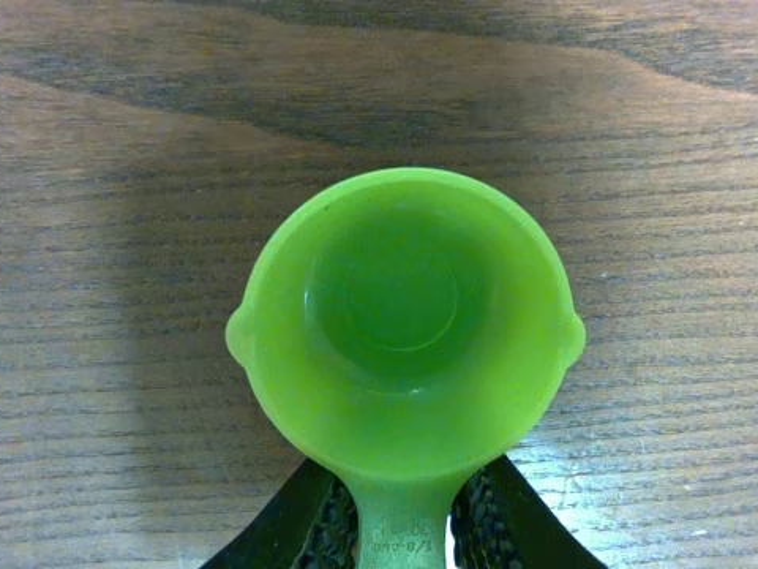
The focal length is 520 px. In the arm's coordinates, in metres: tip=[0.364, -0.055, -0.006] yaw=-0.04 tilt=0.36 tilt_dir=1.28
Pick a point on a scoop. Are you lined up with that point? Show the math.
Scoop: at (408, 331)
Spot straight below the gripper: (404, 466)
Offset right in the picture ≈ 0.000 m
Offset up in the picture ≈ 0.026 m
Picture right, in the arm's axes = (cos(yaw), sin(yaw)) = (cos(-0.04), sin(-0.04)) = (0.999, -0.040)
Picture up, in the arm's axes = (-sin(yaw), cos(yaw)) = (0.040, 0.999)
Move = offset right × picture right + offset up × picture up = 0.000 × (0.999, -0.040) + 0.026 × (0.040, 0.999) = (0.001, 0.026) m
New position = tip + move = (0.364, -0.055) + (0.001, 0.026) = (0.365, -0.029) m
Distance to move = √(0.001² + 0.026²) = 0.026 m
Lined up (within 0.02 m)? 0.026 ≥ 0.02, so no
